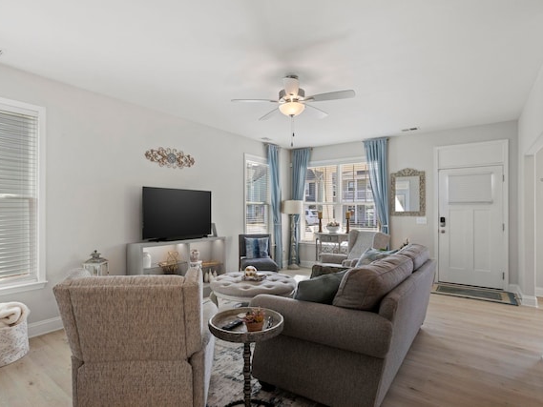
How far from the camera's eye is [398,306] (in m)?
1.94

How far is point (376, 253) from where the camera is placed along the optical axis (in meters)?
3.41

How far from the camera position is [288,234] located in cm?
714

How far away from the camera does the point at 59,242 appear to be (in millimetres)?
3395

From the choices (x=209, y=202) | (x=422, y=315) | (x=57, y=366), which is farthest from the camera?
(x=209, y=202)

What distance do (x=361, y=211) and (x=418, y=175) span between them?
126 cm

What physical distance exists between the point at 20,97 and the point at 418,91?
13.9 feet

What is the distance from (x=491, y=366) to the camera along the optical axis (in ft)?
8.95

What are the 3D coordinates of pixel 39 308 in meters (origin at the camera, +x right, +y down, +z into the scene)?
(-2.39, 1.08, 3.26)

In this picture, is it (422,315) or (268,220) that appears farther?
(268,220)

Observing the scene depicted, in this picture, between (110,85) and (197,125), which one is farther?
(197,125)

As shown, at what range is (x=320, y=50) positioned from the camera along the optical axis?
110 inches

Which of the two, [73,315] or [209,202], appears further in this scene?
[209,202]

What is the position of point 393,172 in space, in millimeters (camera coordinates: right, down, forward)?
(2255, -566, 6071)

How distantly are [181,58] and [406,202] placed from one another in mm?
4634

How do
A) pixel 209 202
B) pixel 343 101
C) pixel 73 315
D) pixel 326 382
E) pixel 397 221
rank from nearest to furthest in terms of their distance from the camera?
pixel 73 315, pixel 326 382, pixel 343 101, pixel 209 202, pixel 397 221

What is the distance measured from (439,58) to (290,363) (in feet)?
9.41

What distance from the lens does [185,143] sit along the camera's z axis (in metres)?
4.89

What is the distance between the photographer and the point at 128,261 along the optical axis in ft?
13.2

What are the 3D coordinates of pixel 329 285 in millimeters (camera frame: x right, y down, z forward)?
(387, 548, 2177)

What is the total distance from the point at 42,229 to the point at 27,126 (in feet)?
3.49

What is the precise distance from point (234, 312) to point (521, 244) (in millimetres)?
4722

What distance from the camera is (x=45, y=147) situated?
3.30 meters
